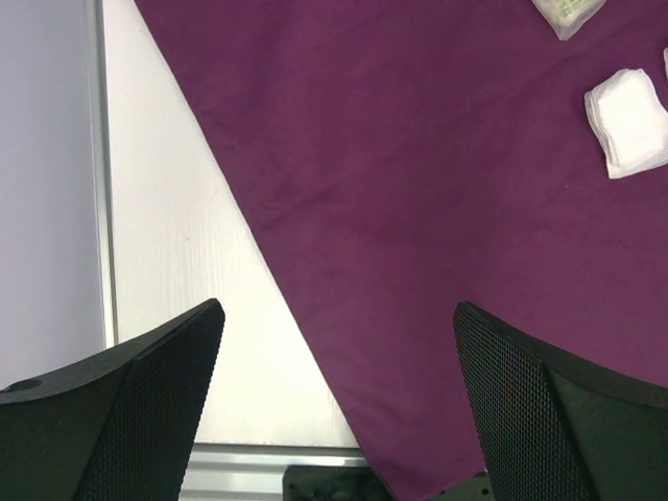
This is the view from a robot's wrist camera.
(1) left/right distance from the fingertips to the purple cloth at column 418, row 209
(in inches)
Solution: Right by 2.7 inches
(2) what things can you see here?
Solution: a purple cloth on a white surface, a stack of white pads or napkins, part of a small pale packet at the top, and two dark gripper fingers.
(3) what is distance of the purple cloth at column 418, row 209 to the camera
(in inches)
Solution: 14.3 inches
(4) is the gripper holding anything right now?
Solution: no, it's empty
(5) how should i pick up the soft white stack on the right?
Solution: pinch it gently by its sides so the layers stay together
